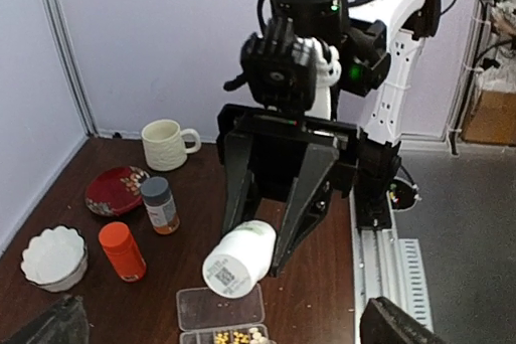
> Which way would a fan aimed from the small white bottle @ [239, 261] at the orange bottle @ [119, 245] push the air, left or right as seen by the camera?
Left
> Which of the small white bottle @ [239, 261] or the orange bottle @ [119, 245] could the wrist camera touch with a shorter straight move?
The small white bottle
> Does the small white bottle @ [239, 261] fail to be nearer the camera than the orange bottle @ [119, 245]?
No
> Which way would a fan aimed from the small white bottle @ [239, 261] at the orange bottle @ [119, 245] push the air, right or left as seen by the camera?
Left
